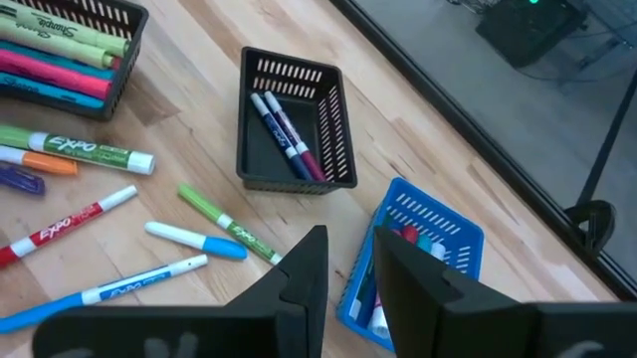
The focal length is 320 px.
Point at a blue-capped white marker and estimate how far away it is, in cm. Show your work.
Location: (213, 245)
Endpoints: (145, 228), (247, 253)
Span in the image = √((247 - 145)² + (253 - 228)²) = 105 px
Real span ≈ 8.8 cm
Distance = focal length × real span / span in the image = 320 × 8.8 / 105 = 26.8 cm
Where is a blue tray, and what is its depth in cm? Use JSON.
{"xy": [410, 208], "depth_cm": 34.2}
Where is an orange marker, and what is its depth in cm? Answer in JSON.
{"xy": [52, 164], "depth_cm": 26.2}
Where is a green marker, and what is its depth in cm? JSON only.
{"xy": [189, 193], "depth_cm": 29.2}
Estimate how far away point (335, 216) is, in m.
0.346
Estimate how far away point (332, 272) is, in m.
0.317
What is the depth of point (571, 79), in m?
2.672
